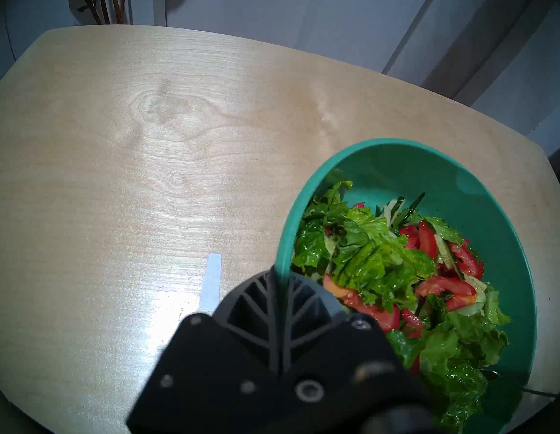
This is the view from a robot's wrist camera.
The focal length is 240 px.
Operator: How far from the camera would you say the bowl @ 478,210 is, in inches?
Robot: About 7.5 in.
Operator: how far between the spot at pixel 148,168 and the bowl @ 478,210
Report lengths in inches.
Robot: About 12.0 in.
Operator: Find out if the spot at pixel 490,46 is farther than 90 in from the camera
Return a boolean.
Robot: False
Operator: Identify whichever of the spot at pixel 110,233 and the spot at pixel 208,100 lies farther from the camera.
Robot: The spot at pixel 208,100.
Operator: Estimate how far the spot at pixel 110,233 lies from the spot at pixel 440,111 in the physical scene. Report lengths in inches.
Robot: About 20.3 in.
Operator: Along the viewing direction, how far away is the spot at pixel 473,330, in inches?
Robot: About 5.0 in.
Operator: Which is at a greater distance from the camera, the spot at pixel 124,226 or the spot at pixel 440,111?
Robot: The spot at pixel 440,111.
Operator: Depth to the spot at pixel 148,168, please. Report lengths in inches.
Robot: About 8.2 in.
